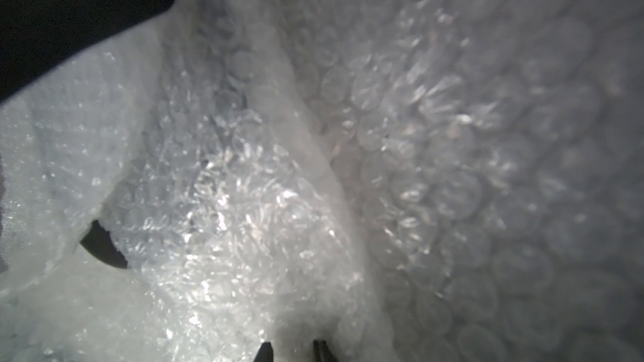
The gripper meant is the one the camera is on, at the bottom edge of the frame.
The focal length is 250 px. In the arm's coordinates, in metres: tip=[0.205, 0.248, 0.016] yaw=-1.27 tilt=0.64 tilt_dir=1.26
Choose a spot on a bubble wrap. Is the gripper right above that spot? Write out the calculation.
Bubble wrap: at (381, 176)
Spot straight below the gripper: (305, 351)
Gap right in the image ≈ 0.027 m
Gap up in the image ≈ 0.062 m
Image right, in the arm's axes = (cos(yaw), sin(yaw)) = (cos(-1.27), sin(-1.27)) = (0.296, -0.955)
Image up, in the arm's axes = (-sin(yaw), cos(yaw)) = (0.955, 0.296)
Move = gap right · image right + gap up · image up = 0.027 · (0.296, -0.955) + 0.062 · (0.955, 0.296) = (0.067, -0.007) m
New position = tip + move = (0.205, 0.248) + (0.067, -0.007) = (0.272, 0.241) m
Distance to move = √(0.067² + (-0.007)²) = 0.067 m
Lined up (within 0.02 m)? 0.067 ≥ 0.02, so no
